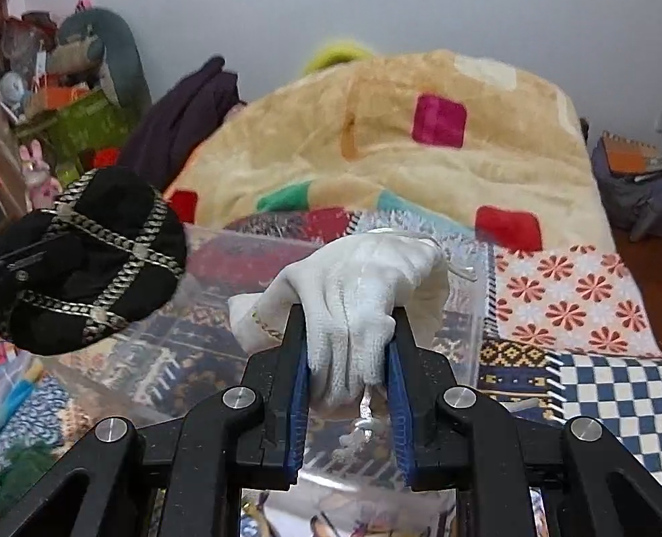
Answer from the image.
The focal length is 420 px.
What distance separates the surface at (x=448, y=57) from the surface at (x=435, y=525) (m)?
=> Somewhere around 0.706 m.
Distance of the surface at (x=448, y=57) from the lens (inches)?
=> It's about 25.7 in away.
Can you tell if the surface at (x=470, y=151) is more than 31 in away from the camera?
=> No
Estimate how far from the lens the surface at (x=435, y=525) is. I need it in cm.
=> Looks like 19.6 cm.
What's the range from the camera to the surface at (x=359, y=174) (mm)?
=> About 572 mm.
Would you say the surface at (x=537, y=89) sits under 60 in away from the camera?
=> Yes
